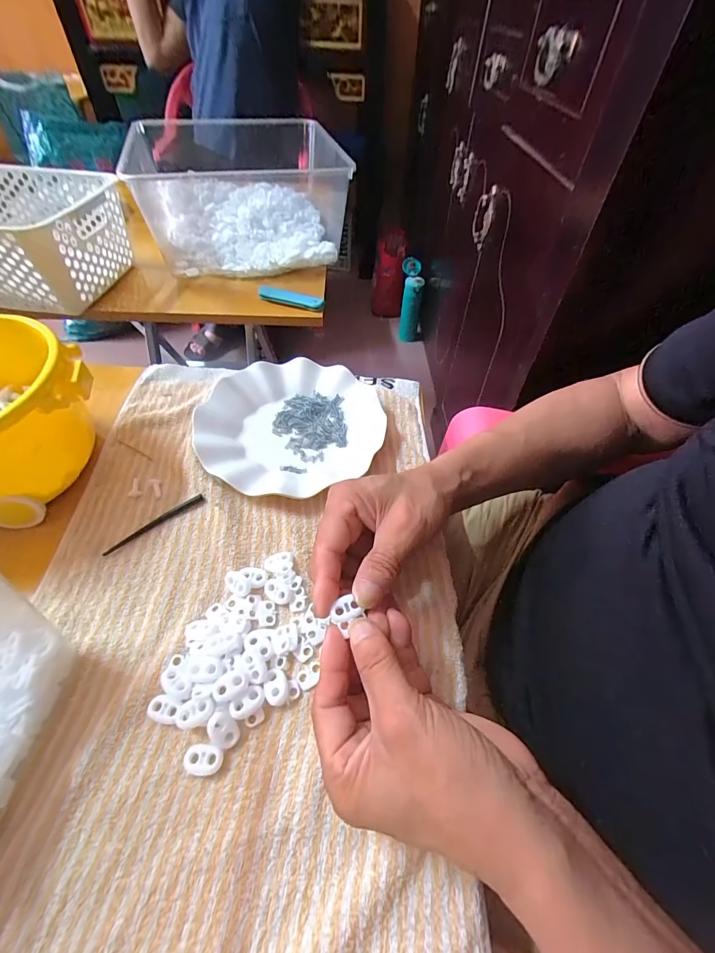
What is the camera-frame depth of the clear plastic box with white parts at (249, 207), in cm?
65.2
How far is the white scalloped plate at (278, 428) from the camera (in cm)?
39.4
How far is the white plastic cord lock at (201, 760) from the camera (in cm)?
23.1
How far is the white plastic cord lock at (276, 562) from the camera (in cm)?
30.8
